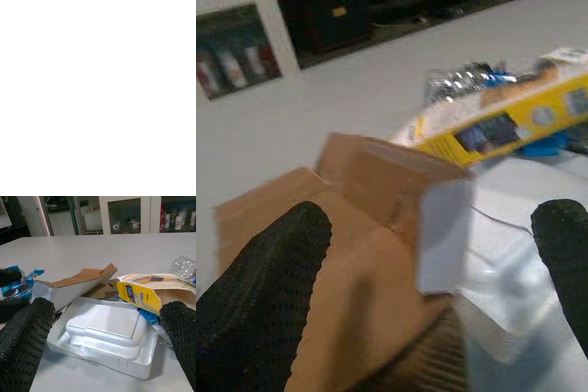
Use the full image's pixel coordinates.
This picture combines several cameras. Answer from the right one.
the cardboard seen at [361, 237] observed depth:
0.189 meters
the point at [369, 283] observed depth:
0.161 meters
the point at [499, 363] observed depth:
0.155 meters
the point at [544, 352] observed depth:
0.155 meters
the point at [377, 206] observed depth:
0.217 meters
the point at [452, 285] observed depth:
0.127 meters
